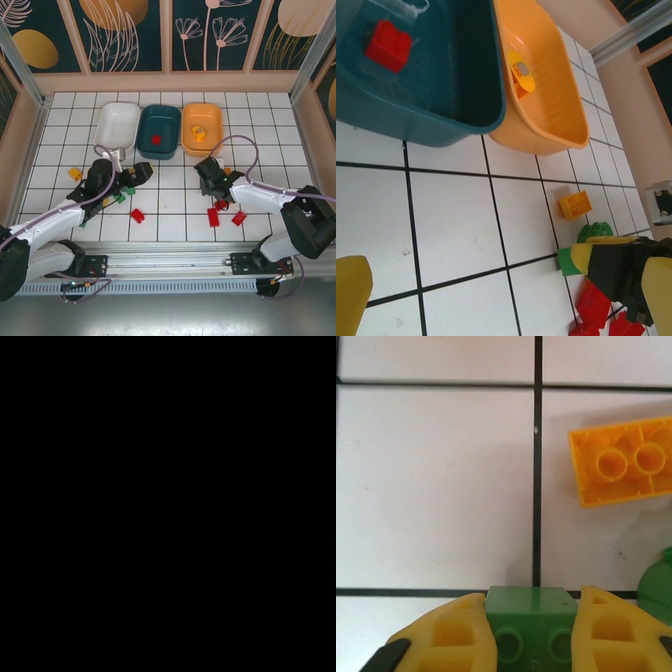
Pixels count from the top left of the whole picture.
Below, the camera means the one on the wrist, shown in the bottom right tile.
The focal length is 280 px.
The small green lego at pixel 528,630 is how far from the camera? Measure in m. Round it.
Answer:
Somewhere near 0.07 m.
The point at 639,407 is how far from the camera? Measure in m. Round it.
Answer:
Somewhere near 0.13 m.
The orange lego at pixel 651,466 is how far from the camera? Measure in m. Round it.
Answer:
Somewhere near 0.11 m.
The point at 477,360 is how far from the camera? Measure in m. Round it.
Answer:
Somewhere near 0.14 m.
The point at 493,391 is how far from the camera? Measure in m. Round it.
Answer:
Somewhere near 0.14 m.
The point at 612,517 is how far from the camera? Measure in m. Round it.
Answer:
Somewhere near 0.13 m.
